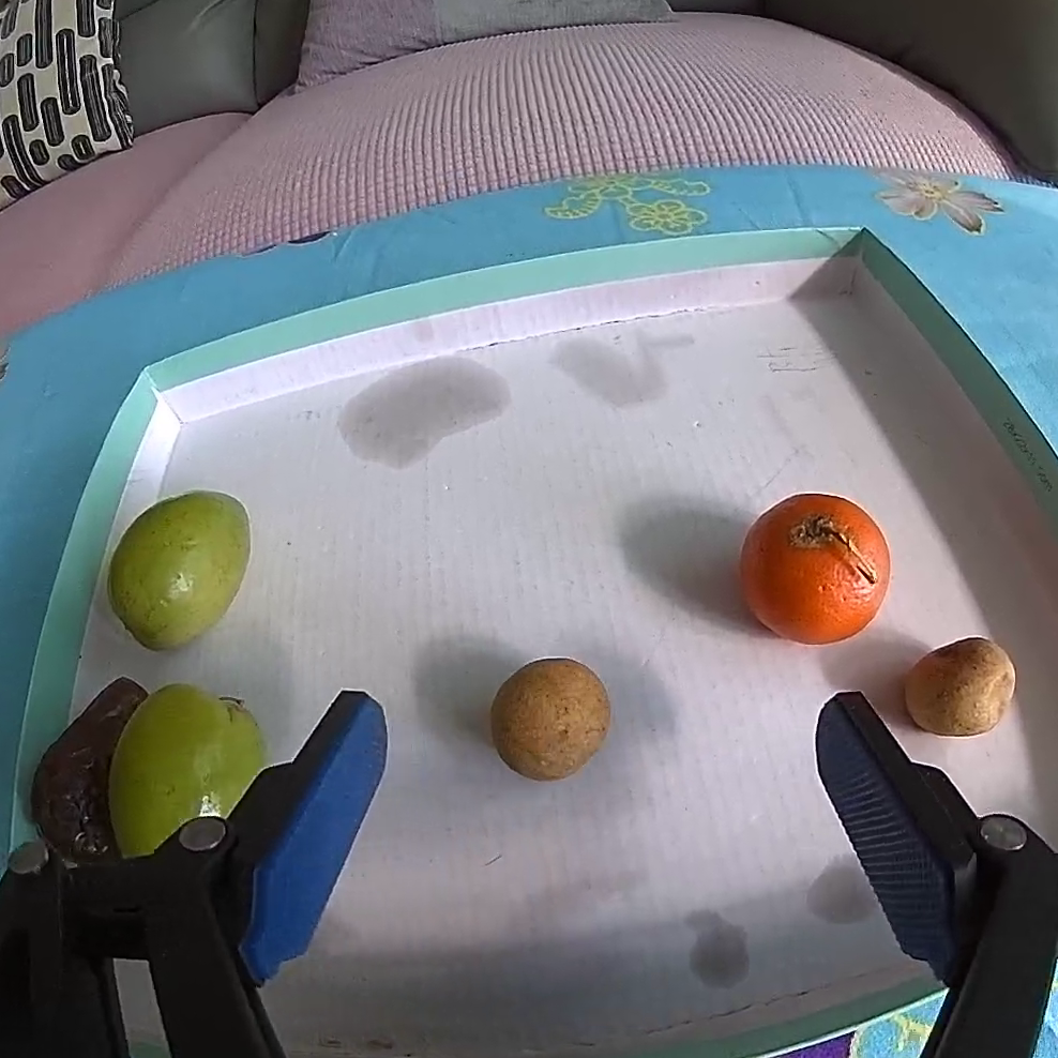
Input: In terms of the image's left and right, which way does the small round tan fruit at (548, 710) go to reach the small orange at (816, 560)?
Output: Right
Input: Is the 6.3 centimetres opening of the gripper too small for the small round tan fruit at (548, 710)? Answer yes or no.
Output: No
